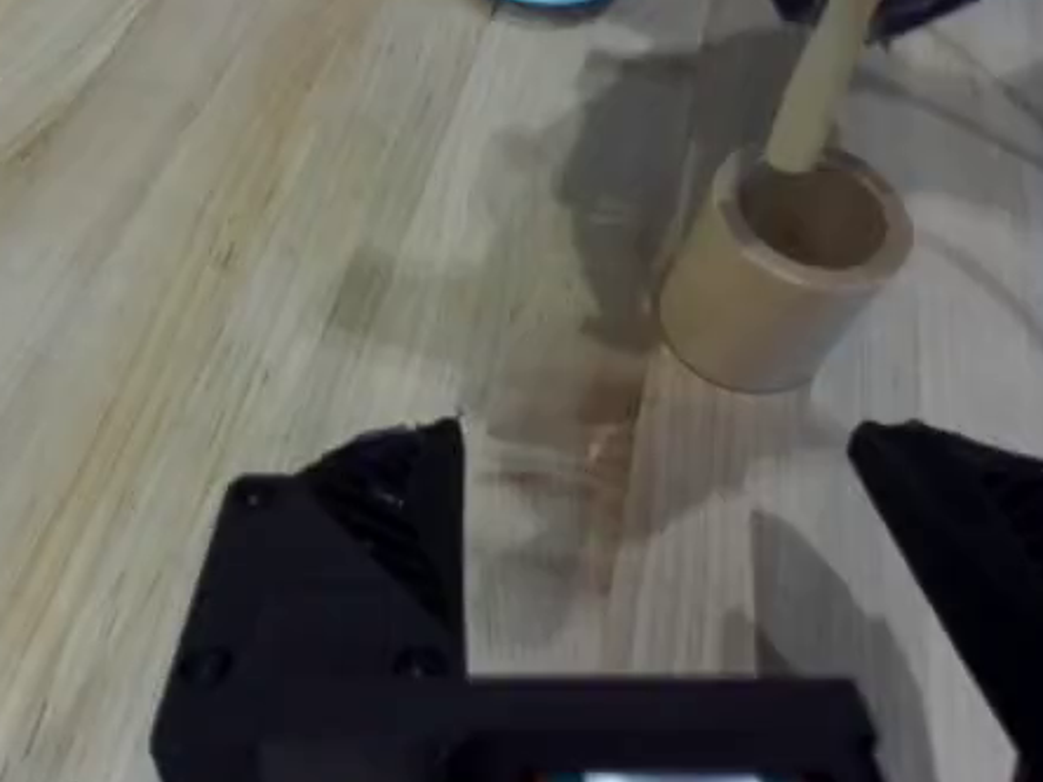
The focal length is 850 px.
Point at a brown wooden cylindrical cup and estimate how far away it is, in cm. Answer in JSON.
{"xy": [757, 273], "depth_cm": 24.2}
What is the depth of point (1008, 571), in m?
0.132
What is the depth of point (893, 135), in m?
0.353
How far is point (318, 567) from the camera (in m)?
0.126
